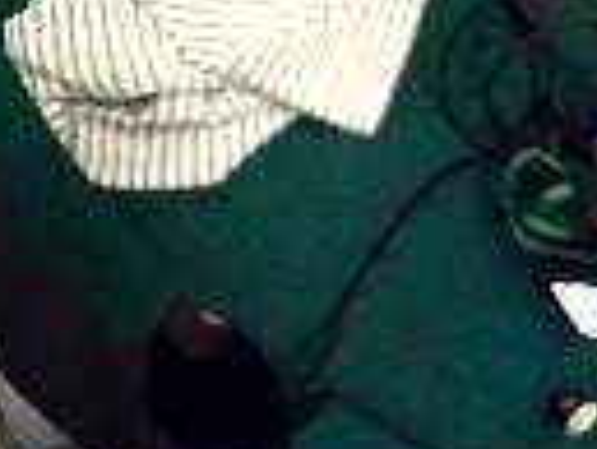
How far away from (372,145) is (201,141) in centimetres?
13.8

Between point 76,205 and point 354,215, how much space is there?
201 millimetres

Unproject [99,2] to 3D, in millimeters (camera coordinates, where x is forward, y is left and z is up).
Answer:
(209, 145, 144)

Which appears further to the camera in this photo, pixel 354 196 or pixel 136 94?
pixel 354 196

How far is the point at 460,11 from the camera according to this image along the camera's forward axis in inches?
13.23

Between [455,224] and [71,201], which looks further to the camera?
[455,224]

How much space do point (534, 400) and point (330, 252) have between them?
322 millimetres

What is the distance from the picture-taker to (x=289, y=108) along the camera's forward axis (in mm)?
273

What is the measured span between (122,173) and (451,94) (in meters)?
0.297

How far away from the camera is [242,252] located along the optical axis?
0.276 m

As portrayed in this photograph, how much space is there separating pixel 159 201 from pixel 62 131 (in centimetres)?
8.3

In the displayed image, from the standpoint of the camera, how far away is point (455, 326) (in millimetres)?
330

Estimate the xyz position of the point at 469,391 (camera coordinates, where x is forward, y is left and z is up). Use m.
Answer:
(0.338, -0.161, -0.177)

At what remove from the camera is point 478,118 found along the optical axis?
13.39 inches

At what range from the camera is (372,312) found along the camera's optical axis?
0.306m

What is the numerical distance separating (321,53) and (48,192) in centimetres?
21.8

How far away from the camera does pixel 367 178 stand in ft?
0.993

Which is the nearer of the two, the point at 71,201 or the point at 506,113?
the point at 71,201

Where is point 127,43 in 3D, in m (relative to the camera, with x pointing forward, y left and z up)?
(0.215, 0.117, 0.112)

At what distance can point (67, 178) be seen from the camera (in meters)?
0.214

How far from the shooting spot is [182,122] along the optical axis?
9.71 inches
